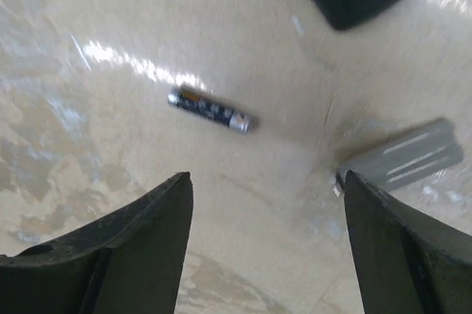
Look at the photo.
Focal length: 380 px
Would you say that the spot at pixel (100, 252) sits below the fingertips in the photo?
yes
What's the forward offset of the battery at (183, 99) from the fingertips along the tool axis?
0.049 m
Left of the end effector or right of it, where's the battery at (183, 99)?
left
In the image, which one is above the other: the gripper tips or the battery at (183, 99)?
the battery at (183, 99)
